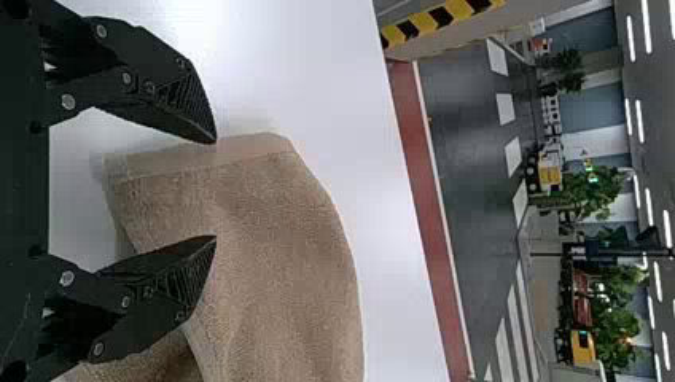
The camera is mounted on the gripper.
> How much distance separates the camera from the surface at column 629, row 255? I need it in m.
5.060 metres
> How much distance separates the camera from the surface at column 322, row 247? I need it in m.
0.293 metres
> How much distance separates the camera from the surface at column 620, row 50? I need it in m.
10.696 metres
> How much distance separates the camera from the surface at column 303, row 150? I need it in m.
0.313 metres
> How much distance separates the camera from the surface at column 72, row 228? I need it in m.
0.186 metres
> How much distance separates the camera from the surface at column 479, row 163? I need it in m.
4.298 metres
